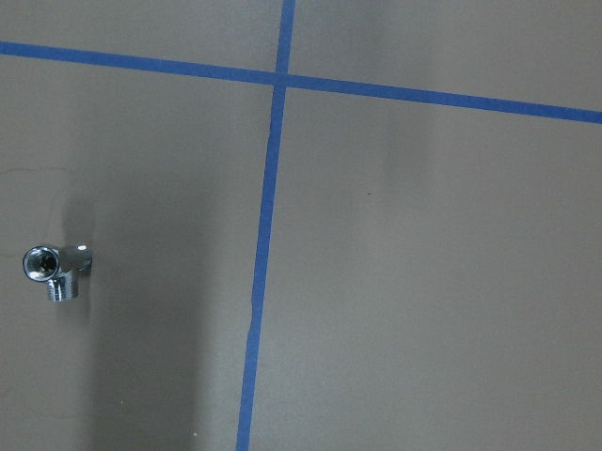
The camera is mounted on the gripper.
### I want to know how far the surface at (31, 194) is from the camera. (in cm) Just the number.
34.3

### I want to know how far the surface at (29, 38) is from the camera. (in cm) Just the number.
34.0

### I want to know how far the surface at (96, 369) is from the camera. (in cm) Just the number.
34.8

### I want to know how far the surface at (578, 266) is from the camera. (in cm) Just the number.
36.7

